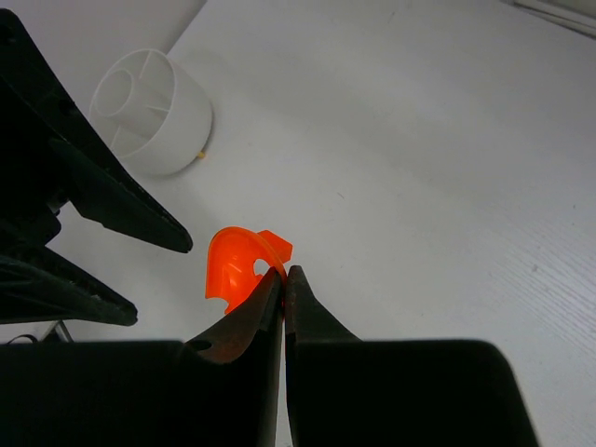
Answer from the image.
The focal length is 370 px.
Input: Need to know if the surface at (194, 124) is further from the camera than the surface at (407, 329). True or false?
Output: True
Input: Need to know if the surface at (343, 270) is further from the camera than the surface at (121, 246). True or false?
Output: False
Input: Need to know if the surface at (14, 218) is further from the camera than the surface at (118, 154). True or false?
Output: False
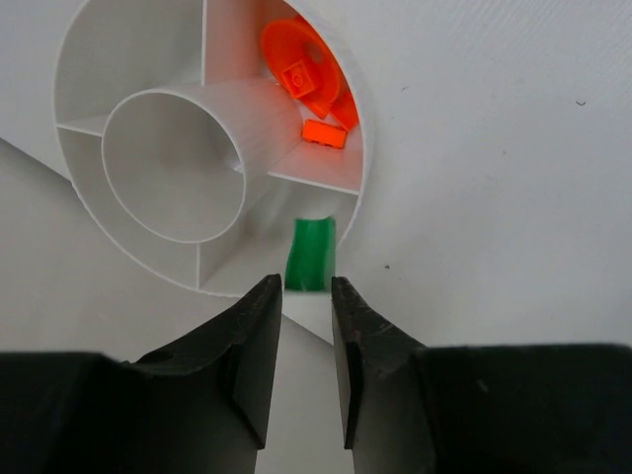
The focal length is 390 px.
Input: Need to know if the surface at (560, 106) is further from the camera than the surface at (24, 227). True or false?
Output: False
